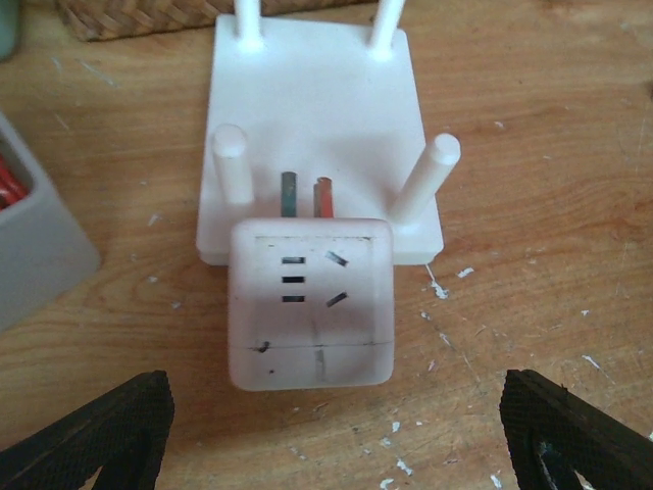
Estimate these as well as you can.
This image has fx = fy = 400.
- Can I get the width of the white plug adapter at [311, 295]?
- Approximately 5.4 cm.
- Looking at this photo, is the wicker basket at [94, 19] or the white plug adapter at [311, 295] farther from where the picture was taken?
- The wicker basket.
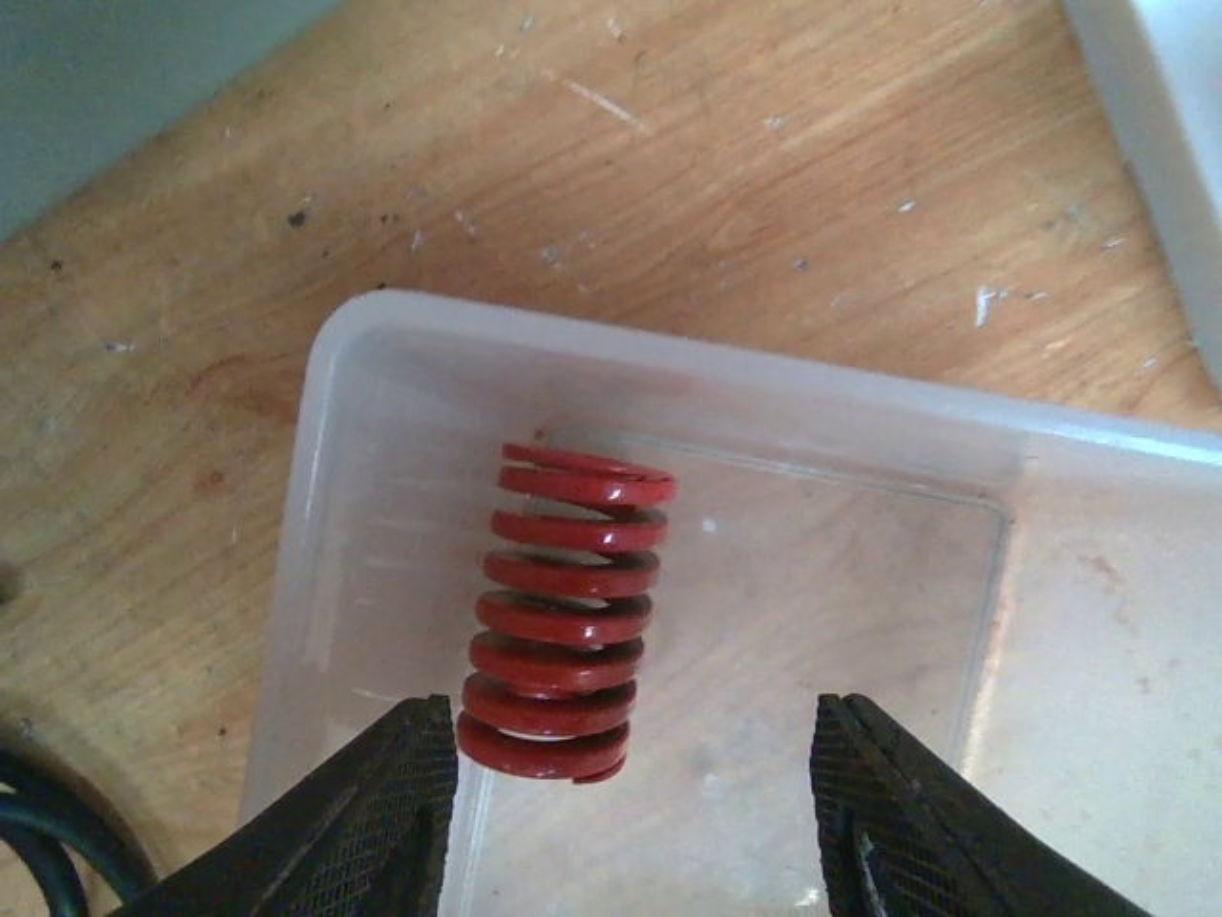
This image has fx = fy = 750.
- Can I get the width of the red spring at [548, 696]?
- Approximately 2.6 cm.
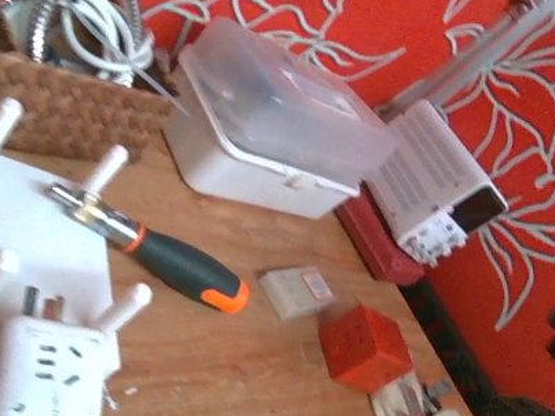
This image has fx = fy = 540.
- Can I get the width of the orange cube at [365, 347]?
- Approximately 8.1 cm.
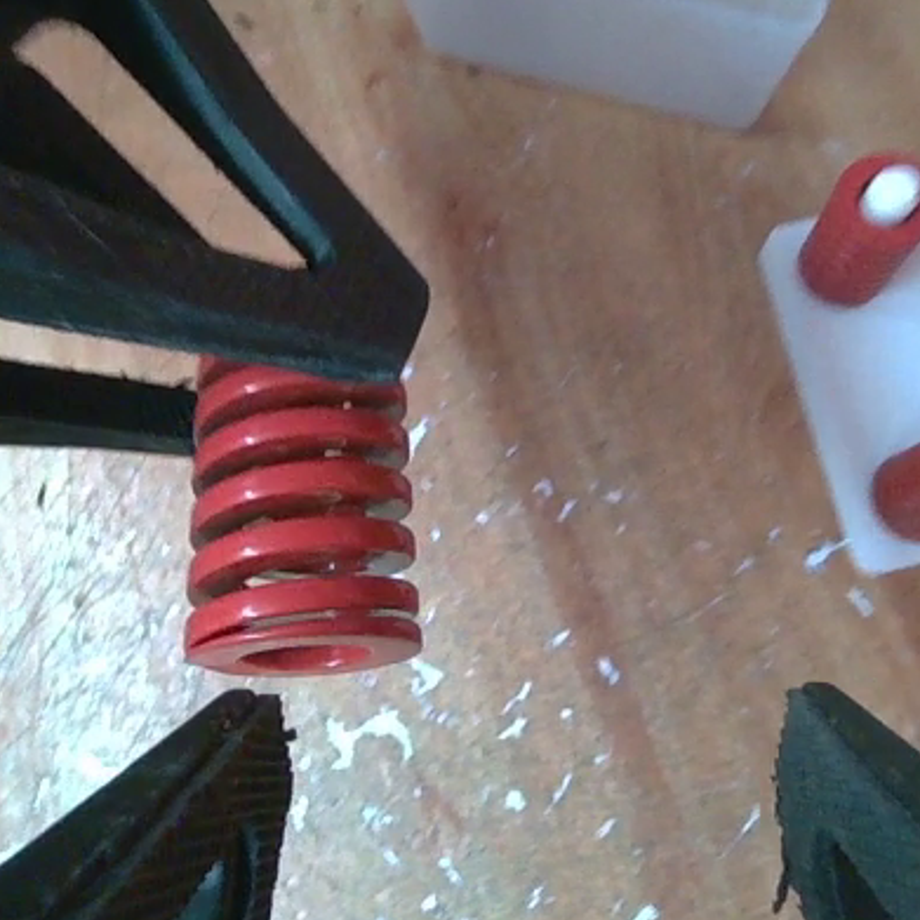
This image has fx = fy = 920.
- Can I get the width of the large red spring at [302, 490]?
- Approximately 2.5 cm.
